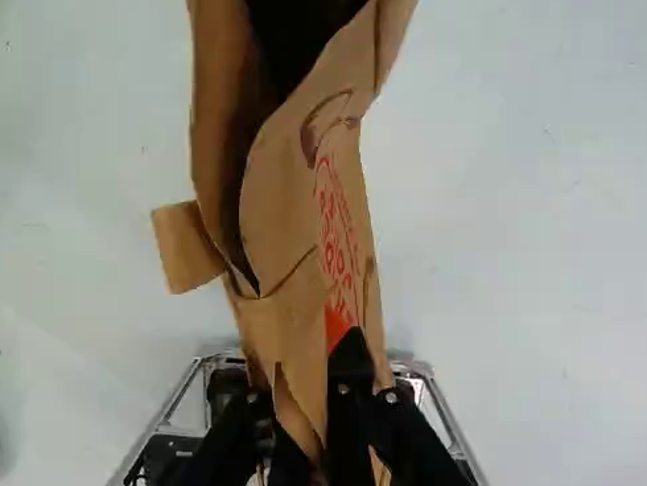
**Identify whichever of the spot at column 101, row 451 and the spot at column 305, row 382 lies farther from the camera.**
spot at column 101, row 451

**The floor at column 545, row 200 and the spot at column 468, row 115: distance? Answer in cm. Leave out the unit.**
25.6

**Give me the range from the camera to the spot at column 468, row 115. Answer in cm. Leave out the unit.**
66.1

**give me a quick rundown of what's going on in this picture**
a gripper with black fingers is holding a crumpled, torn-looking piece of brown paper, maybe a bag, with red print on it. behind it is a plain, pale surface with a few small specks.

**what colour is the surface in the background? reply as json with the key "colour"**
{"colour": "white"}

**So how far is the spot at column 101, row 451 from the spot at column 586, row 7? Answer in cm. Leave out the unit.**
159.5

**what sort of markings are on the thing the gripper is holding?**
red printed lettering

